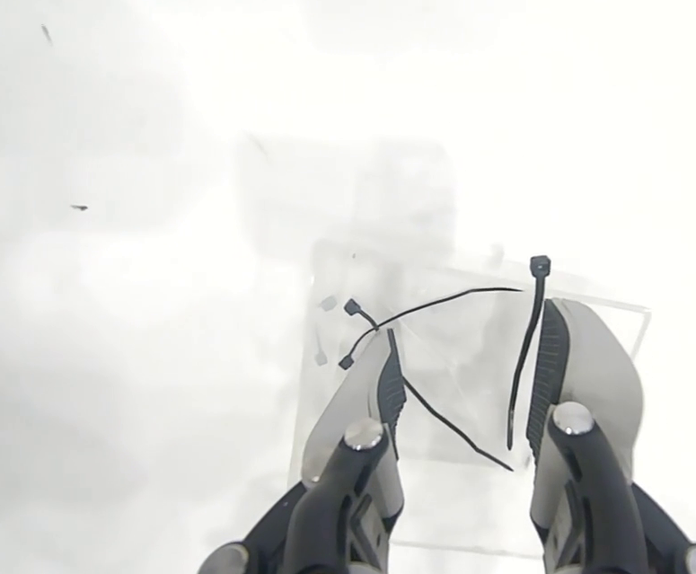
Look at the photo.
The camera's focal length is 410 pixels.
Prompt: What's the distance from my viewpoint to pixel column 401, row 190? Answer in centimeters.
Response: Roughly 14.1 cm.

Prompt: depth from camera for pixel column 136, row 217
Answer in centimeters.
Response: Roughly 16.1 cm.

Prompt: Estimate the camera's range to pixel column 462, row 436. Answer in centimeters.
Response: Roughly 15.8 cm.

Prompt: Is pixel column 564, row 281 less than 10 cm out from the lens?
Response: No.

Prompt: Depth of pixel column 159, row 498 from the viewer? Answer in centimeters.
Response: Roughly 18.9 cm.

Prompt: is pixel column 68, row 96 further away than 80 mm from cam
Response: Yes.

